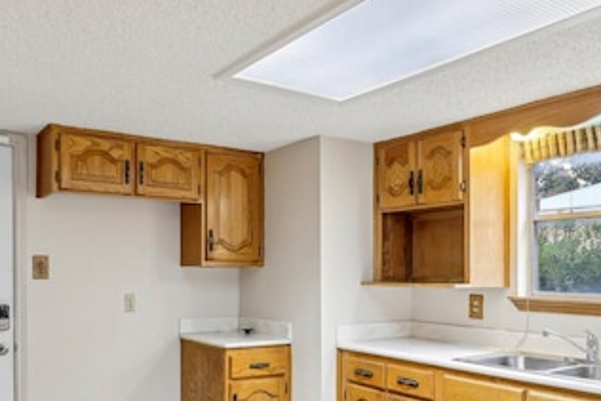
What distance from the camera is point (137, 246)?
147 inches

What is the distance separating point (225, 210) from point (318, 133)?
787 millimetres

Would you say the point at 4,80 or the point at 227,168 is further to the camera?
the point at 227,168

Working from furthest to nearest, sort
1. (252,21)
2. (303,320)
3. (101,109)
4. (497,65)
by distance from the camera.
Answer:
(303,320), (101,109), (497,65), (252,21)

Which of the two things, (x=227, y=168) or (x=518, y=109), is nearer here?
(x=518, y=109)

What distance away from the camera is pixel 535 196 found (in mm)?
3362

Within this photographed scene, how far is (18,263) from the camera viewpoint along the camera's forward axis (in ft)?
10.8

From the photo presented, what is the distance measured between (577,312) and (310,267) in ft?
4.58

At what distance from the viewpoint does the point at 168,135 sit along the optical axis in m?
3.46

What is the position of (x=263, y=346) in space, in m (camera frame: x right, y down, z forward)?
(-0.23, 0.89, 3.50)

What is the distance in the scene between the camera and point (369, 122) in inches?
127

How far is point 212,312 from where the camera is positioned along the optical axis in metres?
4.02

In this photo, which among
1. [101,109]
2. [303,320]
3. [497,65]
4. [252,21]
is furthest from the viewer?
[303,320]

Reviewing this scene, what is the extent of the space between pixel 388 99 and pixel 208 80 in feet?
2.76

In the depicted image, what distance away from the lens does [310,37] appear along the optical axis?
209 centimetres

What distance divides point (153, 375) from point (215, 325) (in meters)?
0.55

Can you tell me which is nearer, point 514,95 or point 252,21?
point 252,21

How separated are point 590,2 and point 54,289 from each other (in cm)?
298

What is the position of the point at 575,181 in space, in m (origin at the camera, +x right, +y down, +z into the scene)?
(1.38, -0.08, 3.18)

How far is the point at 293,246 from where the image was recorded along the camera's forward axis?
3662 millimetres

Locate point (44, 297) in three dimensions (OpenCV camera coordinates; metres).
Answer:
(-1.52, 0.58, 3.36)

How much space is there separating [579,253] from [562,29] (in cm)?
145

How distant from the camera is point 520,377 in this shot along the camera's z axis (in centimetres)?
250
